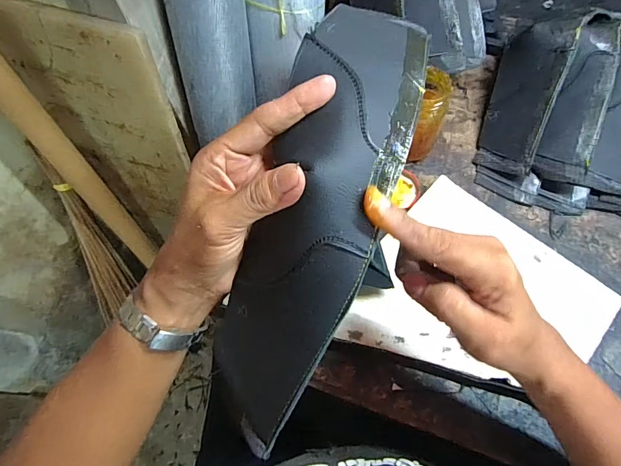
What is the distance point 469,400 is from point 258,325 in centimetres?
24.5

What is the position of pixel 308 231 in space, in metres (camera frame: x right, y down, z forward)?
(-0.001, -0.001, 0.206)

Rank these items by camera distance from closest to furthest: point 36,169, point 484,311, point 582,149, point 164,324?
point 484,311, point 164,324, point 582,149, point 36,169

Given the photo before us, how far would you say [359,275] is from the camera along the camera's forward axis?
0.208 m

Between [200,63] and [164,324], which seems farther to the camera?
[200,63]

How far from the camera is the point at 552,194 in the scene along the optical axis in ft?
1.465

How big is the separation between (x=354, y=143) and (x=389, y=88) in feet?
0.167

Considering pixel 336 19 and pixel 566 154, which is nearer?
pixel 336 19

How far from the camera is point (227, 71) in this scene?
0.532 meters

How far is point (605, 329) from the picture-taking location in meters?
0.373

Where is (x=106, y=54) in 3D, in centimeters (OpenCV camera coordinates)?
(-26.7, -23.5, 49.8)

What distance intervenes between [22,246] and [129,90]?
486 mm

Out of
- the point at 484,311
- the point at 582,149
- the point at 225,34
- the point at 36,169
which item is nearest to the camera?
the point at 484,311

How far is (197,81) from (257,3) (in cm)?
13.5

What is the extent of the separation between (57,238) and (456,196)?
858 millimetres

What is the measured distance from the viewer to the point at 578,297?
1.265 ft

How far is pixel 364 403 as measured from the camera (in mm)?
375

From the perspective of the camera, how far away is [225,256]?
0.218 metres

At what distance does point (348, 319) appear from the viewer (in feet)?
1.274

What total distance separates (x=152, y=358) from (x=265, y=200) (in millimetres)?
142

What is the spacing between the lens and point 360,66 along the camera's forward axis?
0.229 m

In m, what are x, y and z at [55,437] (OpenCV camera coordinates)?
(-0.164, 0.131, 0.257)

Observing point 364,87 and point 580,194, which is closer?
point 364,87
